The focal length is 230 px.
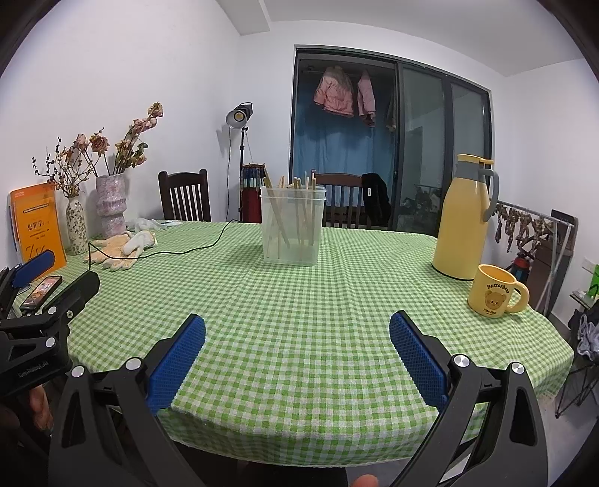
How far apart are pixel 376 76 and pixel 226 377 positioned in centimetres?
330.5

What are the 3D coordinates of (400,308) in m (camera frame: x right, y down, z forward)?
(0.183, 0.106, 0.371)

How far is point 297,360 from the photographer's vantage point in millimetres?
259

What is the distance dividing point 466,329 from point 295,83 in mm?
2453

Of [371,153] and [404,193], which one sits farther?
[371,153]

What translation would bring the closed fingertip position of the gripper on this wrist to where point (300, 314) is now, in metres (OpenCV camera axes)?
(0.003, 0.069, 0.225)

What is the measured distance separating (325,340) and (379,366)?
0.273 ft

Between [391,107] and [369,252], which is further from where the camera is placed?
[391,107]

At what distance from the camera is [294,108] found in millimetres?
1998

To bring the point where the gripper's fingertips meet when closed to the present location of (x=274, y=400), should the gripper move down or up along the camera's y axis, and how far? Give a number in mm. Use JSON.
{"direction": "down", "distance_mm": 120}

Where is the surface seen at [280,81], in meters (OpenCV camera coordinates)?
(-0.162, -1.624, 1.818)

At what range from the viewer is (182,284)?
41.6cm

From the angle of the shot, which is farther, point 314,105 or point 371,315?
point 314,105

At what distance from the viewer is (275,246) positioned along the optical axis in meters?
0.537

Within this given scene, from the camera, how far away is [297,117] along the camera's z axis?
3.013 metres

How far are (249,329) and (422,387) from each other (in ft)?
0.902

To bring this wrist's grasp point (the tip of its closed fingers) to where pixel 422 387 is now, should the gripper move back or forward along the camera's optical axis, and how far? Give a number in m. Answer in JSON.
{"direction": "back", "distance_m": 0.059}

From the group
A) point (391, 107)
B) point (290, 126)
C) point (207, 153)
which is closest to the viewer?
point (207, 153)

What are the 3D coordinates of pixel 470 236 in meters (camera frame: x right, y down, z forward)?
(0.418, -0.027, 0.442)

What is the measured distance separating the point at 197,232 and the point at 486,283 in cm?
86.1

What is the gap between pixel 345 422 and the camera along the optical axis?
0.173 m

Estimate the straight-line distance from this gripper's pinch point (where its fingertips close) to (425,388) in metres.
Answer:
0.081

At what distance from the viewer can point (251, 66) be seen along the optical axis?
176.3 cm

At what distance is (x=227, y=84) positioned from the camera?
5.594 feet

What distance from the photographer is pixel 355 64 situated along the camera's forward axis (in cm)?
207.9

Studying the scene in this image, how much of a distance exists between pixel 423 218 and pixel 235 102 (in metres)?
2.320

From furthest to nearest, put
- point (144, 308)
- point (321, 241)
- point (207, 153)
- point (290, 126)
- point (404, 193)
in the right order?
1. point (404, 193)
2. point (290, 126)
3. point (207, 153)
4. point (321, 241)
5. point (144, 308)
